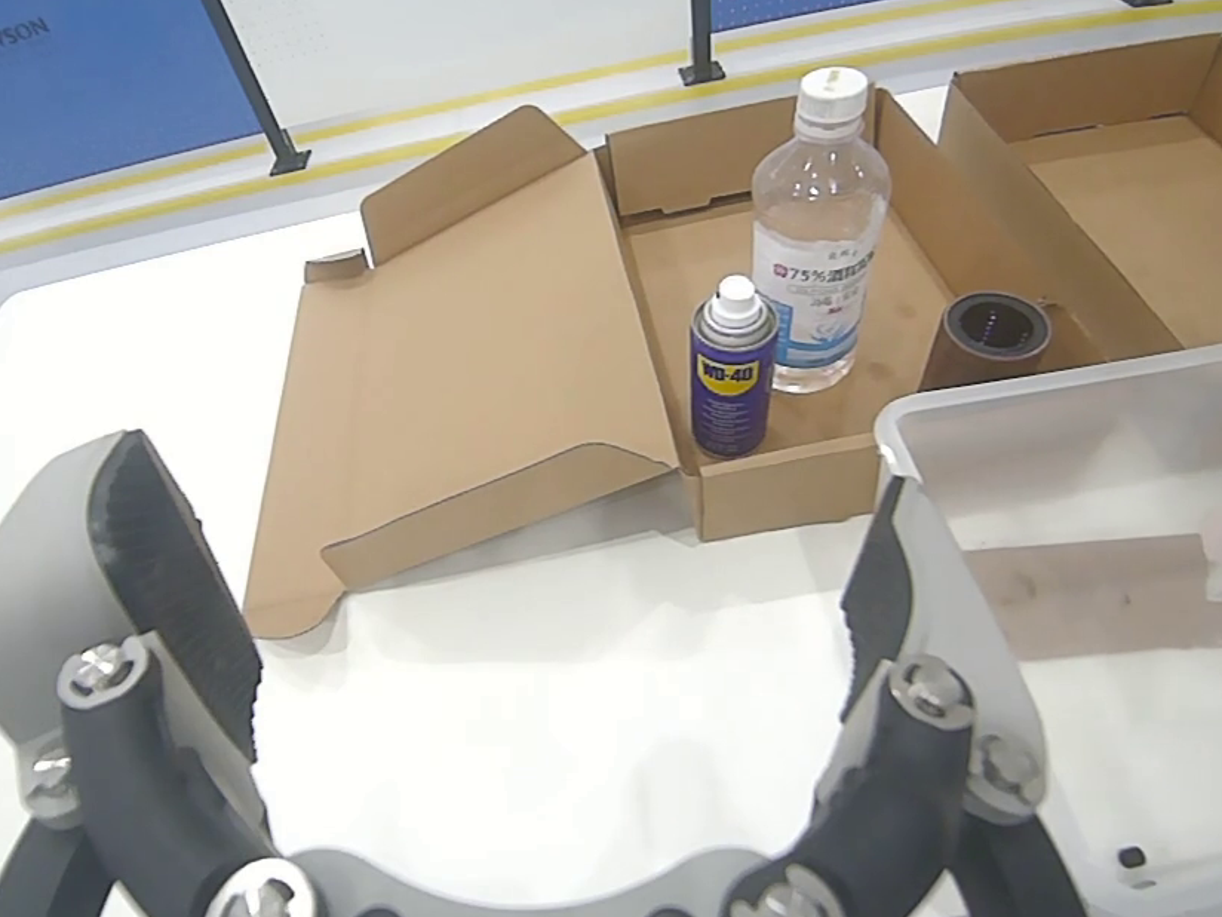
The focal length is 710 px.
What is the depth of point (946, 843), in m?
0.069
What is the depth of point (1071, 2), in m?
2.153
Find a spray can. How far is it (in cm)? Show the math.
Location: (731, 337)
Edge pixels: (691, 365), (773, 365)
Size in the image = 773 - 691 = 82 px
Actual size ~ 4.1 cm
Depth = focal length * actual size / size in the image = 710 * 4.1 / 82 = 35.5 cm
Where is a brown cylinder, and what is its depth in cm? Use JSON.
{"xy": [988, 337], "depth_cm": 37.2}
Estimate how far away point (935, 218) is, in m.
0.474
